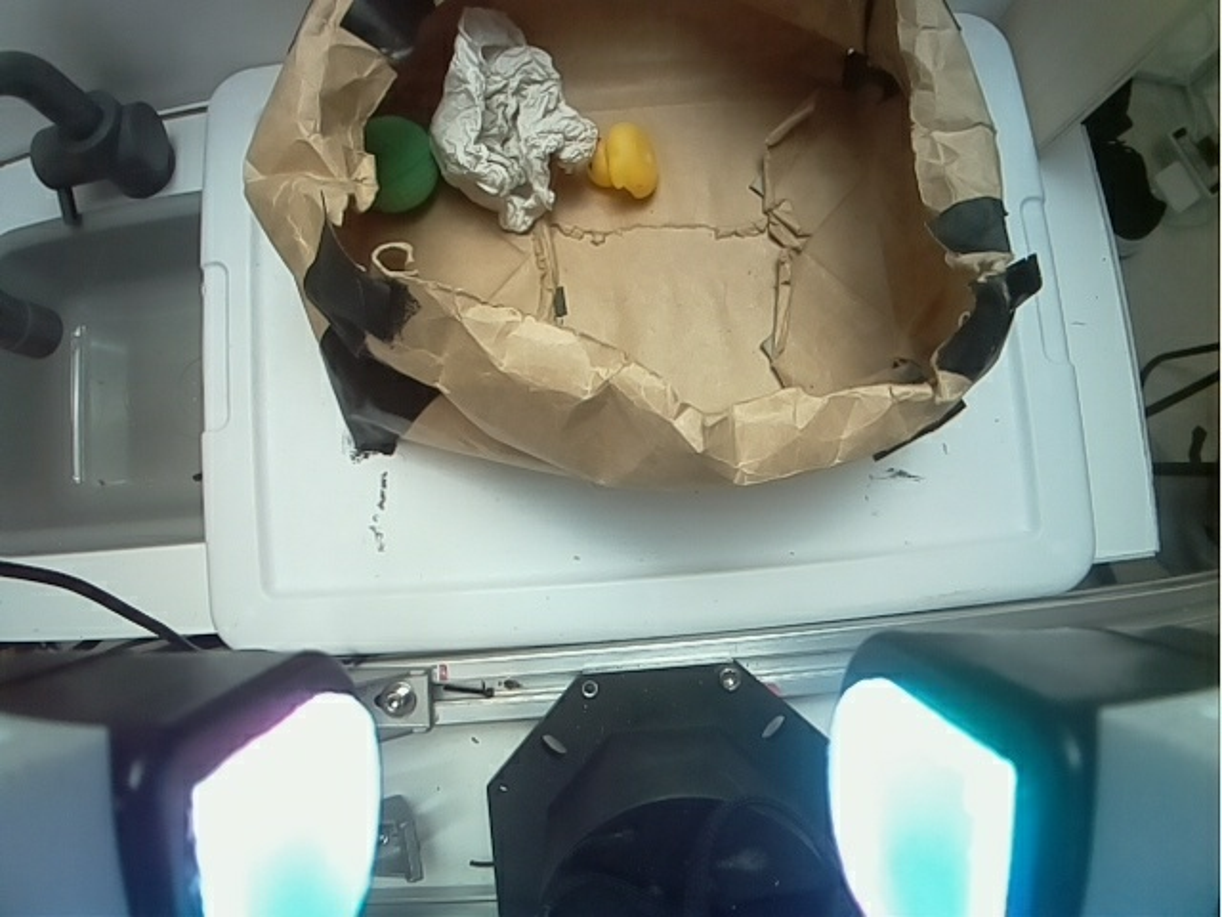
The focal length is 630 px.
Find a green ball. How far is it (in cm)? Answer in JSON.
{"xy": [398, 165], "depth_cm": 28.0}
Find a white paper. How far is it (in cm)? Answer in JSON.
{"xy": [499, 117], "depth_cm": 27.0}
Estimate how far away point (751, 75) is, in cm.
29.2
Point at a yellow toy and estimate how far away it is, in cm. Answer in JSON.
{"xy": [623, 161], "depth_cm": 28.4}
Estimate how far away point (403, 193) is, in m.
0.29
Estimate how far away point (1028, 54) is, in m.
0.27
